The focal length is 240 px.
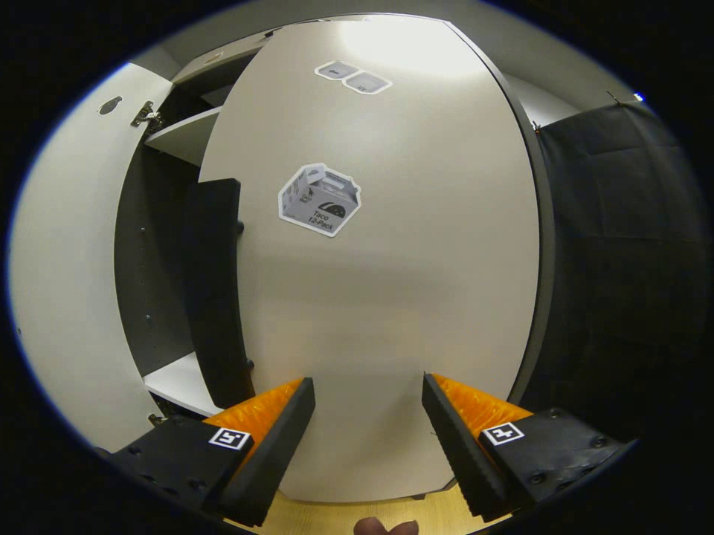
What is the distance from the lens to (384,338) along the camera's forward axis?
0.450ft

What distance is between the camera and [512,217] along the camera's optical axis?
0.458 ft

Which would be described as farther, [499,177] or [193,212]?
[499,177]

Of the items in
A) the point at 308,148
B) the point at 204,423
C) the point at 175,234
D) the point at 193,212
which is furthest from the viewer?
the point at 175,234

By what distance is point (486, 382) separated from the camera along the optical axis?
14.6cm

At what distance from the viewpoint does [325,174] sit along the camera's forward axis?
0.424ft

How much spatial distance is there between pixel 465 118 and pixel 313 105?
4.42 inches

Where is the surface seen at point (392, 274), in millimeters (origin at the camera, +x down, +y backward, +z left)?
(5, -135, -20)

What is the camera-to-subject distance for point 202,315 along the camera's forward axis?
0.101 metres

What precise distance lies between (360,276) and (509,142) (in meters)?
0.170

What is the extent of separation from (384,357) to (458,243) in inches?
3.65

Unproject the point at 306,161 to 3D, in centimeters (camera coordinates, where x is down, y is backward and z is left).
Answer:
(-7.3, -12.9, 3.1)

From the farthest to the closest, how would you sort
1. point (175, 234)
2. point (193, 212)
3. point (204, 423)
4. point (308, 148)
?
1. point (175, 234)
2. point (308, 148)
3. point (193, 212)
4. point (204, 423)

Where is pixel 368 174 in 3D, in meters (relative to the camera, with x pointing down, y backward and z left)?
(-0.063, -0.132, -0.007)

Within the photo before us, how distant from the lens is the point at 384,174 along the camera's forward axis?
0.435ft

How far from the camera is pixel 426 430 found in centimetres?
14.5

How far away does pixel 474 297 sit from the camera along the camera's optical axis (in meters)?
0.140

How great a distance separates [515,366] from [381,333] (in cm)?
12.4

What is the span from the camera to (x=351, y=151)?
0.429ft

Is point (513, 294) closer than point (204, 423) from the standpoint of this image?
No

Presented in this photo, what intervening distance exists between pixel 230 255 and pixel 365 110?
0.446 feet

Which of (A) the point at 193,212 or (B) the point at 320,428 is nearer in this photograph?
(A) the point at 193,212

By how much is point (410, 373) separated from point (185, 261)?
0.153 meters
